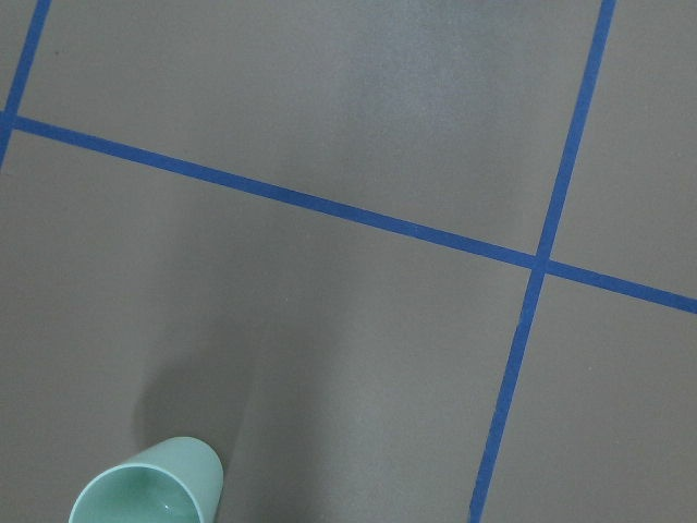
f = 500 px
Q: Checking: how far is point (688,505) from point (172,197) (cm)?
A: 43.1
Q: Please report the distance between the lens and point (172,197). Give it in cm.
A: 36.4
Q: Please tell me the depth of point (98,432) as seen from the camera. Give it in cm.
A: 35.9
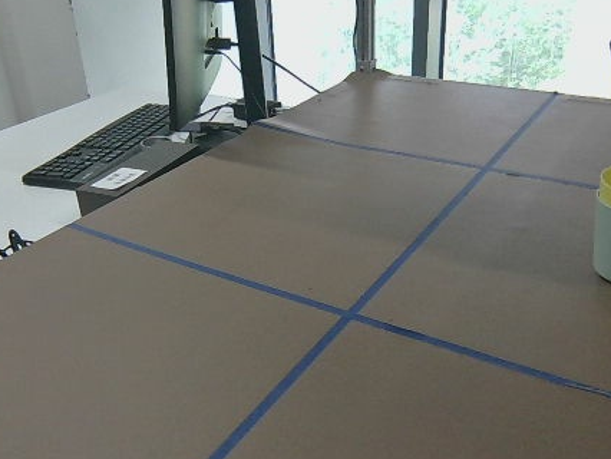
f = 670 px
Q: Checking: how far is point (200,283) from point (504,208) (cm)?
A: 38.3
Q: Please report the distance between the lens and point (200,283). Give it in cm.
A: 69.3
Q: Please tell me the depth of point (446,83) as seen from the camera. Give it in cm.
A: 129.0
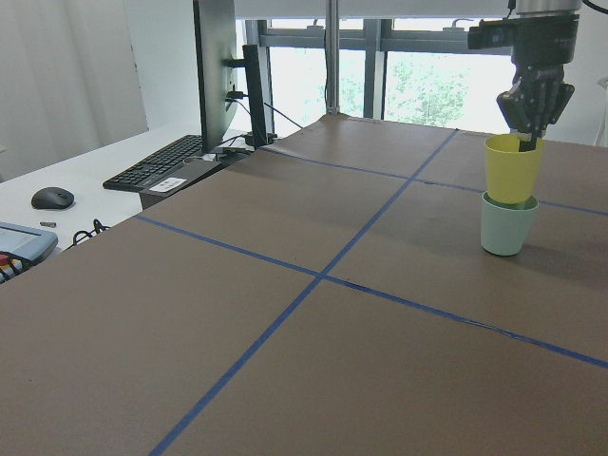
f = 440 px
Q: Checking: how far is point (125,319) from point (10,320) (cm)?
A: 15.2
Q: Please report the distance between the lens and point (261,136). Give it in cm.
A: 125.7
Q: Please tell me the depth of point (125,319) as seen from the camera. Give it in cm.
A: 56.6
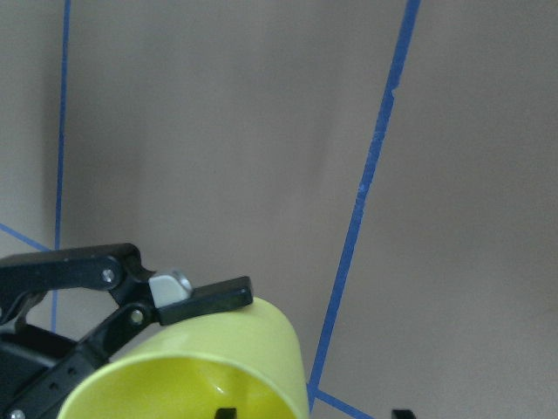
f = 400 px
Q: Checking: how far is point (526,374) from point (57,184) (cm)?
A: 56.3
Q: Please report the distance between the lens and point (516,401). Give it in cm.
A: 31.7
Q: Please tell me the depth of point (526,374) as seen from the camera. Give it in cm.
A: 31.0
